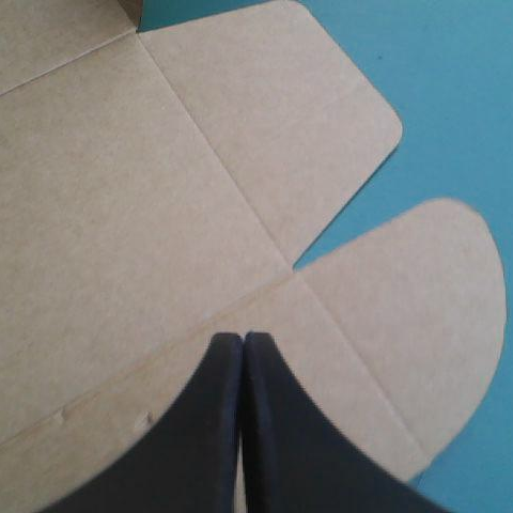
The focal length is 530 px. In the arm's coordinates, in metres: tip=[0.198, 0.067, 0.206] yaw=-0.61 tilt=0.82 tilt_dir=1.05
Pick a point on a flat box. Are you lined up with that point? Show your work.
Flat box: at (57, 192)
Spot straight below the gripper: (260, 426)
Error right in the image: about -0.109 m
Error up in the image: about 0.117 m
Image right, in the arm's axes = (cos(yaw), sin(yaw)) = (cos(-0.61), sin(-0.61)) = (0.820, -0.573)
Image up, in the arm's axes = (-sin(yaw), cos(yaw)) = (0.573, 0.820)
Move = error right * image right + error up * image up = -0.109 * (0.820, -0.573) + 0.117 * (0.573, 0.820) = (-0.022, 0.158) m
New position = tip + move = (0.198, 0.067) + (-0.022, 0.158) = (0.176, 0.225) m
Length of the move = sqrt((-0.022)^2 + 0.158^2) = 0.160 m
Lined up (within 0.02 m)? 0.160 >= 0.02, so no
